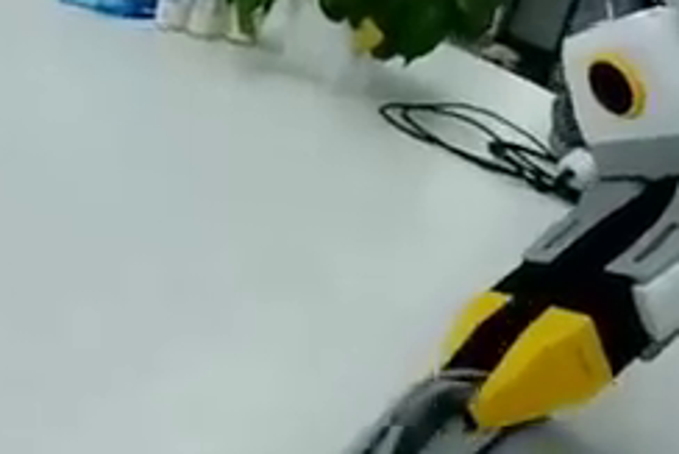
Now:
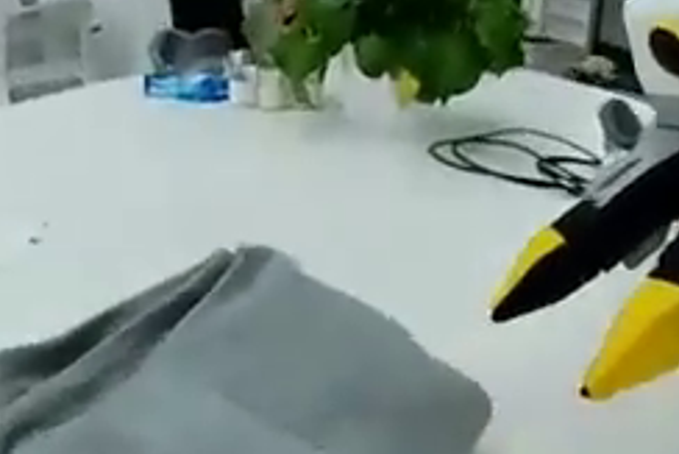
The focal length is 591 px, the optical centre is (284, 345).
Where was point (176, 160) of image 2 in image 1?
[97, 75]
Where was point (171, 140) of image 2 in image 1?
[88, 55]
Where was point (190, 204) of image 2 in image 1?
[118, 130]
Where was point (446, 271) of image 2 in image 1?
[428, 257]
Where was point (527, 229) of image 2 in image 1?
[496, 218]
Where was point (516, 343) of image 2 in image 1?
hidden
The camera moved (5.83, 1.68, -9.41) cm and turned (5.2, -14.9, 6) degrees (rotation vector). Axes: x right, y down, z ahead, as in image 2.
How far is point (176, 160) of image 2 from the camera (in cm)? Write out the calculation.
In image 1: (97, 75)
Lens distortion: too large to triangulate
Estimated depth ≈ 63.0 cm
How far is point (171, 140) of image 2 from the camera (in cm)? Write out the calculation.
In image 1: (88, 55)
Lens distortion: too large to triangulate
Estimated depth ≈ 69.7 cm
